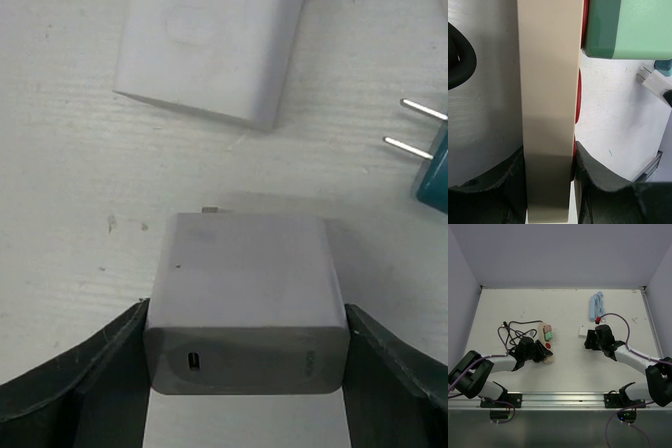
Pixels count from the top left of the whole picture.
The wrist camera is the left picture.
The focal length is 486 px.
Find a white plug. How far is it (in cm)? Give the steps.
Location: (245, 303)
Edges: (150, 303), (342, 303)
Apparent size = 342 − 150 = 192 px
Physical size ≈ 5.3 cm
Distance = focal length × physical size ÷ apparent size = 486 × 5.3 ÷ 192 = 13.4 cm
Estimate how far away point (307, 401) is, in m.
0.197
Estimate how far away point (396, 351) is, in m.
0.103
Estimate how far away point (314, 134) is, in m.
0.177
